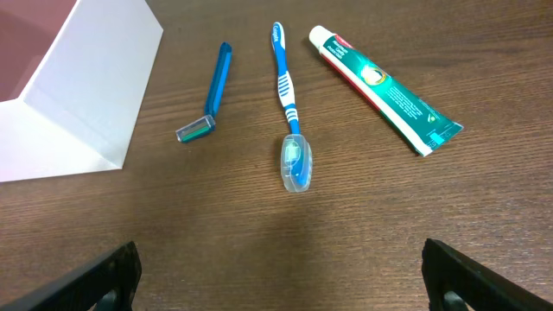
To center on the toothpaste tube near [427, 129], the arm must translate right.
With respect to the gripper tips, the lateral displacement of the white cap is thirty-nine millimetres right.
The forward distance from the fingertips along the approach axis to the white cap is one hundred ninety-three millimetres.
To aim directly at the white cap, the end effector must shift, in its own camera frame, up.
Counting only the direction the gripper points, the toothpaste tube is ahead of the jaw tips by one hundred ten millimetres.
